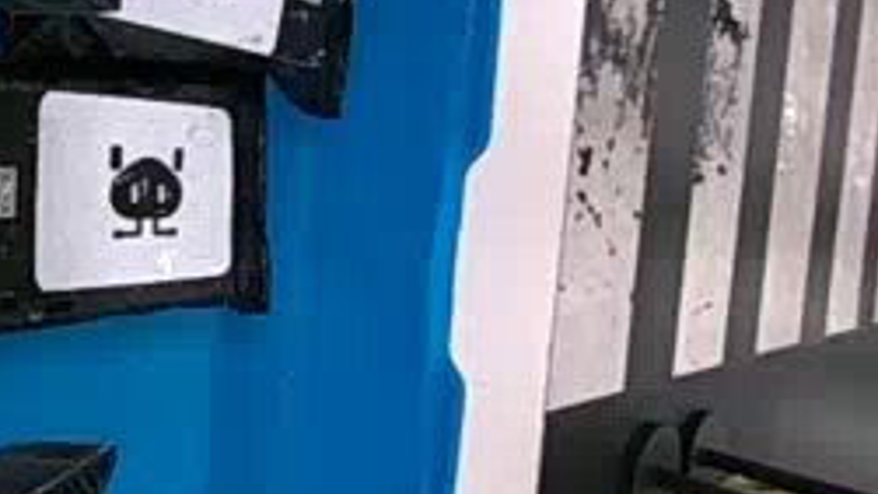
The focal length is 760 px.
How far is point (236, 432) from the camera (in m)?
0.311
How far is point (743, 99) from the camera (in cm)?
257.9
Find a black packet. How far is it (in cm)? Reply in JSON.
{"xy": [43, 201], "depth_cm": 21.8}
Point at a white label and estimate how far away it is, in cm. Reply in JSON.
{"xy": [131, 152], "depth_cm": 23.5}
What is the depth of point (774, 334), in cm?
306.2
